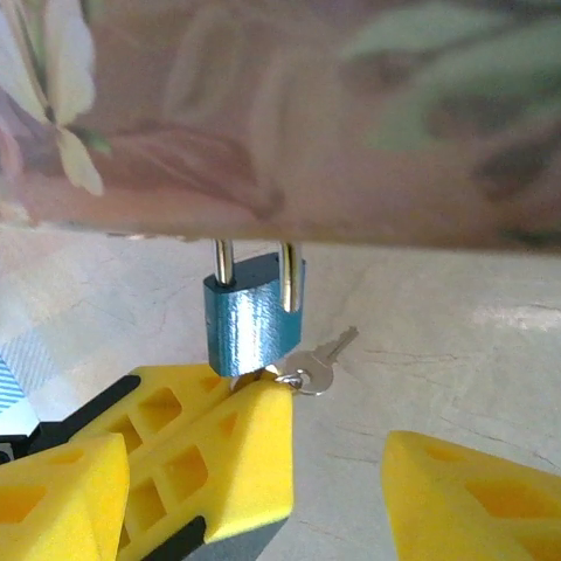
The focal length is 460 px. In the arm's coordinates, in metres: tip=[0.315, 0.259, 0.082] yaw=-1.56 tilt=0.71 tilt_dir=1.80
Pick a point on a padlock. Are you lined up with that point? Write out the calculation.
Padlock: at (251, 321)
Spot straight below the gripper: (406, 293)
Gap right in the image ≈ -0.014 m
Gap up in the image ≈ 0.017 m (as if seen from straight overhead; perspective puts the point's pixel below the landing spot)
Image right, in the arm's axes = (cos(yaw), sin(yaw)) = (cos(-1.56), sin(-1.56)) = (0.011, -1.000)
Image up, in the arm's axes = (-sin(yaw), cos(yaw)) = (1.000, 0.011)
Move = gap right × image right + gap up × image up = -0.014 × (0.011, -1.000) + 0.017 × (1.000, 0.011) = (0.017, 0.014) m
Goal = tip + move = (0.315, 0.259) + (0.017, 0.014) = (0.332, 0.273) m
Distance to move = √(0.017² + 0.014²) = 0.022 m
Lined up (within 0.02 m)? 0.022 ≥ 0.02, so no
